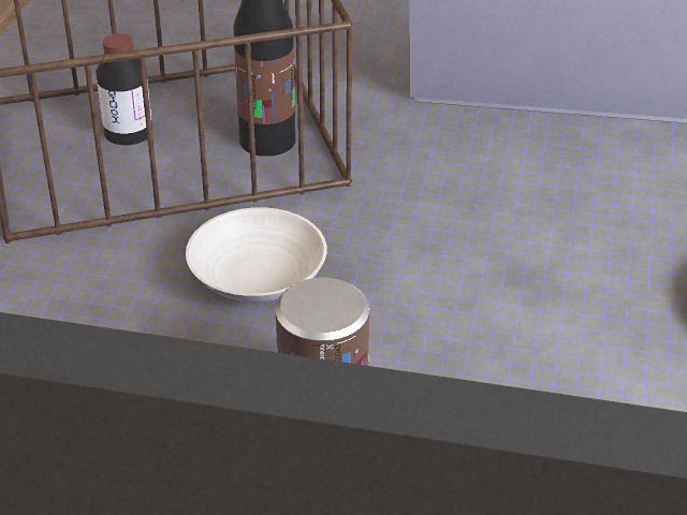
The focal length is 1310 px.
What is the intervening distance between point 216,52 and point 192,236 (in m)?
0.394

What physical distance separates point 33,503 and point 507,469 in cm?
12.3

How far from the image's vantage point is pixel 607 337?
1.163m

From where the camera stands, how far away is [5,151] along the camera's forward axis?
4.539 ft

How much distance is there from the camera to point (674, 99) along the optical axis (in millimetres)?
1398

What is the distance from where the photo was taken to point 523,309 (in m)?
1.191

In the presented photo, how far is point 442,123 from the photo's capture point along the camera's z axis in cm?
142.8

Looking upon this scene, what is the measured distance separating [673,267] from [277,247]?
1.230ft

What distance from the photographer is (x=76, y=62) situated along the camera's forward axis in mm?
1164

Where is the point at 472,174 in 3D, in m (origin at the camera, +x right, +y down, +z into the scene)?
(0.134, -0.086, 1.355)

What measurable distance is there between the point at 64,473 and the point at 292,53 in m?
1.037

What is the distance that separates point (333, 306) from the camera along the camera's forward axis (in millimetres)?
1027

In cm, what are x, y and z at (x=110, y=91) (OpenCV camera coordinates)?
(-24.1, -17.1, 135.4)

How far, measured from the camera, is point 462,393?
0.299 meters

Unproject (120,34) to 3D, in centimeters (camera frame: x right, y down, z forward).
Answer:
(-22.9, -23.0, 135.3)

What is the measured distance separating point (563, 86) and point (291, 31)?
346 millimetres

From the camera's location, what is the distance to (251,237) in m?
1.254
